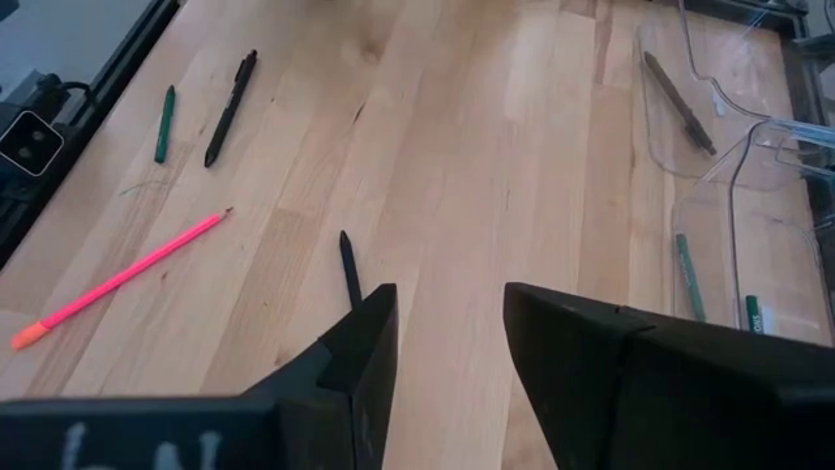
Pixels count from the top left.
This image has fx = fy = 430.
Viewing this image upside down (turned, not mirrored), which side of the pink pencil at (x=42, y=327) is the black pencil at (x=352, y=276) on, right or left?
left
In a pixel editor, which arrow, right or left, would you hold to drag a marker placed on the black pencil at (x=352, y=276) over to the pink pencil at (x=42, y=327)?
left
